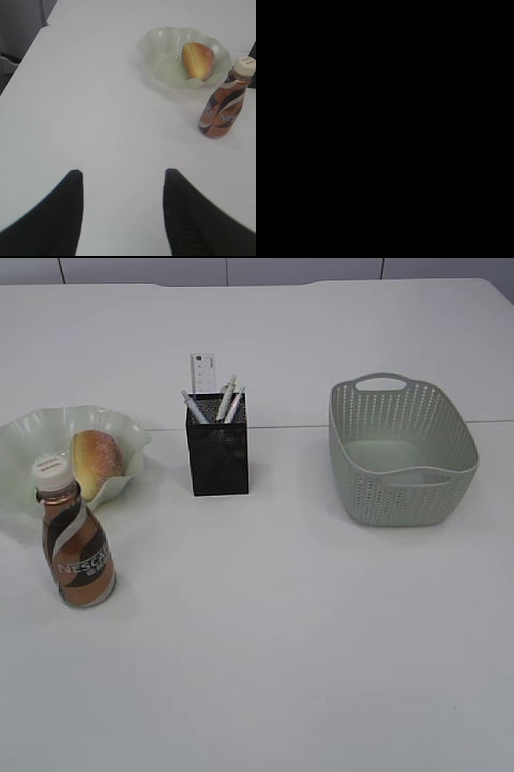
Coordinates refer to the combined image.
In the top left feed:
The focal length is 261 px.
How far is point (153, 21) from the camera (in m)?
0.782
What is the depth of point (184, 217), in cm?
8.9
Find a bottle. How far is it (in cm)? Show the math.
Position in the image: (225, 98)
Endpoints: (206, 136), (253, 58)
Apparent span = √((253 - 206)² + (136 - 58)²) = 91 px
Actual span ≈ 16.6 cm
Distance = focal length · actual span / apparent span = 261 · 16.6 / 91 = 47.6 cm
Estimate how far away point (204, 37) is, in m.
0.654
